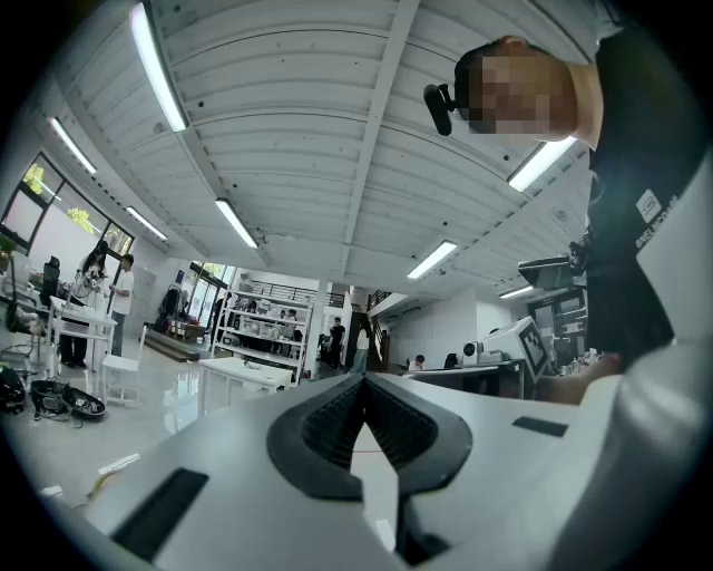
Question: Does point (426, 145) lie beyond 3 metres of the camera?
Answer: No.

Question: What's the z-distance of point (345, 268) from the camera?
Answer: Approx. 3.84 metres.

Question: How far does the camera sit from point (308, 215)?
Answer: Approx. 2.28 metres.

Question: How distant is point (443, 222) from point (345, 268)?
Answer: Approx. 2.34 metres.

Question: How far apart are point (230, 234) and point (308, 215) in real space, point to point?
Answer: Approx. 1.92 metres.

